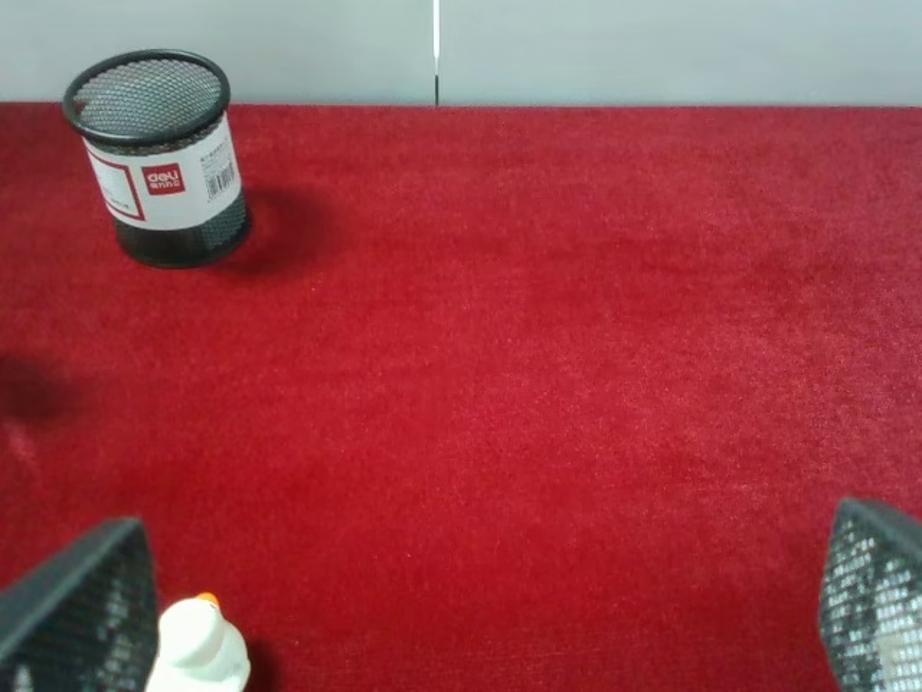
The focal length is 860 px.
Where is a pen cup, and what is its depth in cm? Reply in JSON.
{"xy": [156, 160], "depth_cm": 48.3}
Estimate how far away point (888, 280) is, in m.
0.541
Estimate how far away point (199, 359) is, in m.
0.490
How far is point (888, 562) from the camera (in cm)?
10.3
